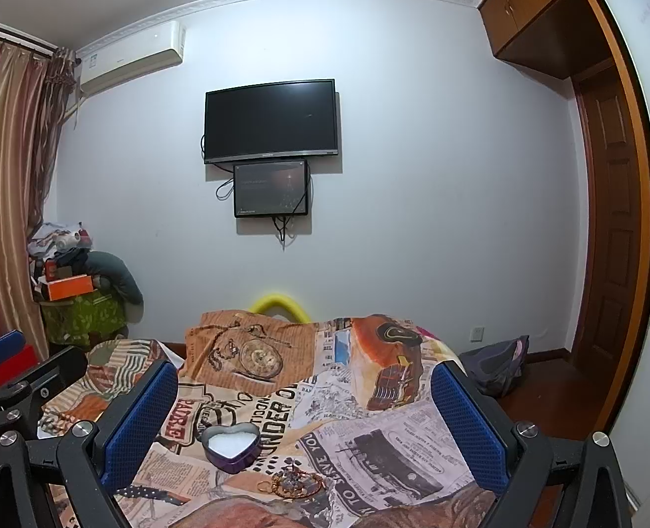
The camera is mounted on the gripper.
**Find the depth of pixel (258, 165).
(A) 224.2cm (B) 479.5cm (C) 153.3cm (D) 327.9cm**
C

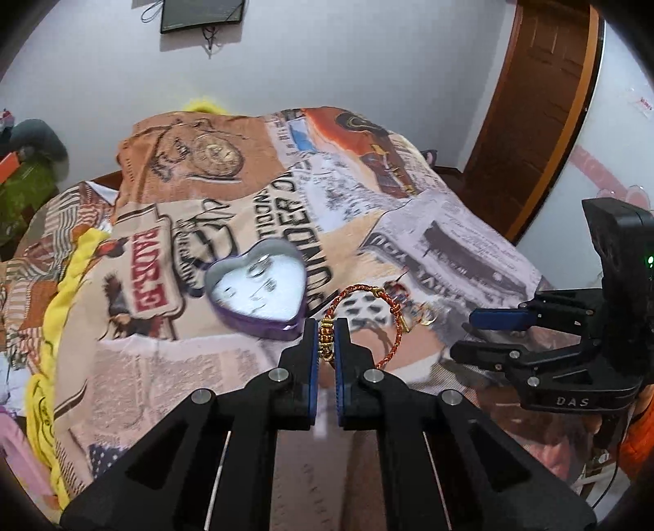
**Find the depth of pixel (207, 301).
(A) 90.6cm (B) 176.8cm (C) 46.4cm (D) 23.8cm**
D

